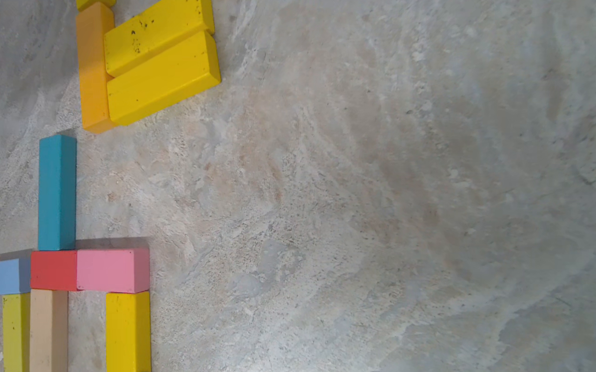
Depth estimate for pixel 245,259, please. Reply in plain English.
The picture puts pixel 245,259 at a depth of 7.6 inches.

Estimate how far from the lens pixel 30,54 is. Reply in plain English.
The camera sees pixel 30,54 at a depth of 11.2 inches.

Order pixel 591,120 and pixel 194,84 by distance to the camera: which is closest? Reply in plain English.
Between pixel 591,120 and pixel 194,84, the lens is nearest to pixel 591,120.

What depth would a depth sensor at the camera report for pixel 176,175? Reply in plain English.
From the lens, pixel 176,175 is about 8.5 inches away.

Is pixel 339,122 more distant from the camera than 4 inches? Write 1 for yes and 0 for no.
1

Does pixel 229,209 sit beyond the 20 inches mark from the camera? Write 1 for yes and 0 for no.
0

